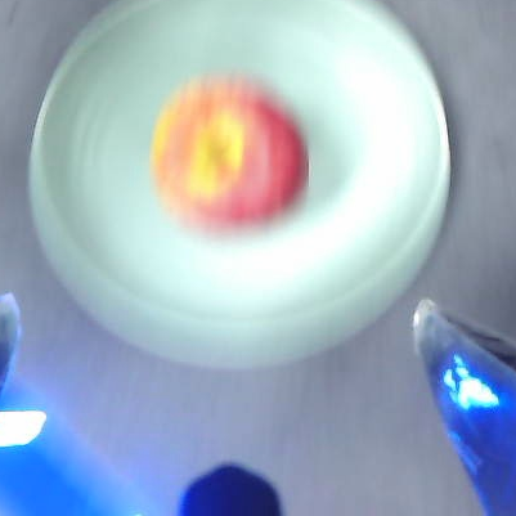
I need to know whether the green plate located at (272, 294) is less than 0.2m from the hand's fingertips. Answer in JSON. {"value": true}
